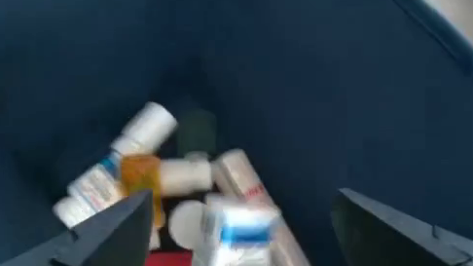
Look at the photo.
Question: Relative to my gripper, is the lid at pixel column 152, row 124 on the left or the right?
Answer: Left

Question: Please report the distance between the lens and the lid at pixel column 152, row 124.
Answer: 368 mm

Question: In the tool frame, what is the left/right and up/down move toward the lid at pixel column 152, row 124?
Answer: 91 mm to the left and 43 mm down

